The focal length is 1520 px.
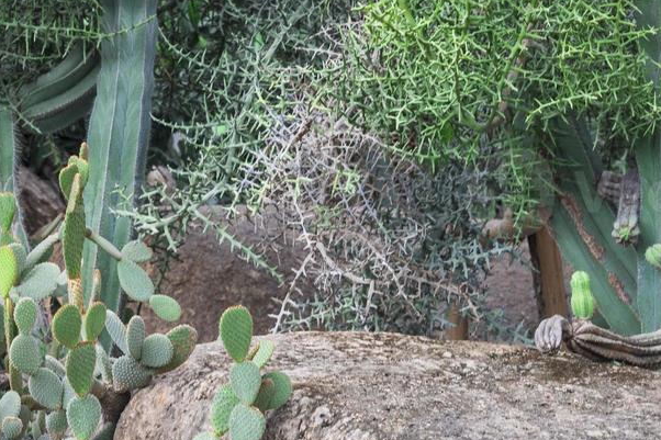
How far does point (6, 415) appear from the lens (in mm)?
1552

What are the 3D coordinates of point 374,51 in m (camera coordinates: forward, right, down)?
(1.85, 0.05, -0.21)

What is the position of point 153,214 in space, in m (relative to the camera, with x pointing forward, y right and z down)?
(1.95, -0.23, -0.01)

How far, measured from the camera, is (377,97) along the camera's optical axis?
6.12 feet

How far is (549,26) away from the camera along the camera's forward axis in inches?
69.6

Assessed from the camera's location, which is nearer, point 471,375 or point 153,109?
point 471,375

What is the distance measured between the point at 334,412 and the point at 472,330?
88cm

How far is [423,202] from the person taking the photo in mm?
1998

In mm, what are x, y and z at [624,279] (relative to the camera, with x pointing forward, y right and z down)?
(2000, 384, 78)

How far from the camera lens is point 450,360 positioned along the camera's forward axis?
172 centimetres

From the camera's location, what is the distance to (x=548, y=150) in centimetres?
204

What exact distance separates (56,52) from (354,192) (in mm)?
509

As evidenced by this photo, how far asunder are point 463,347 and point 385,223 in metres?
0.23

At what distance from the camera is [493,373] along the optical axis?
1691mm

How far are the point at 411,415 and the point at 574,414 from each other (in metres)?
0.18

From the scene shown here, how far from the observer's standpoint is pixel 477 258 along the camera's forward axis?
2.02 m

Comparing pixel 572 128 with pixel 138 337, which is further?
pixel 572 128

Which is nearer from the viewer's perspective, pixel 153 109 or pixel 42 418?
pixel 42 418

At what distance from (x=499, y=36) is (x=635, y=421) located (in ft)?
1.63

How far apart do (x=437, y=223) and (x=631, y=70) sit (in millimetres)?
336

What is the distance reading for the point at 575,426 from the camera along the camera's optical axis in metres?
1.51
